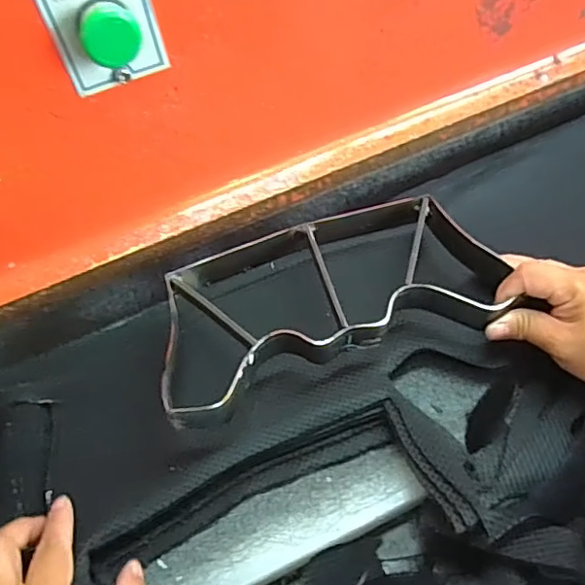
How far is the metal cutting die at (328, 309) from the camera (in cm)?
44.5
